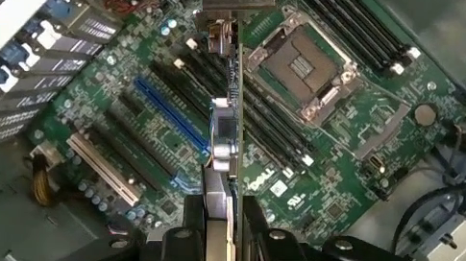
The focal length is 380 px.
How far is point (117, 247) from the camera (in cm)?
10.0
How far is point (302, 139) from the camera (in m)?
0.347
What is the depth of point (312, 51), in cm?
34.6
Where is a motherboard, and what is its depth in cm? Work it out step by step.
Location: (345, 106)
Endpoints: (134, 9), (357, 218)
Apparent size = sqrt((357 - 134)^2 + (218 - 9)^2) = 306 px
Actual size: about 28.7 cm
Distance from the camera = focal length * actual size / apparent size = 380 * 28.7 / 306 = 35.6 cm
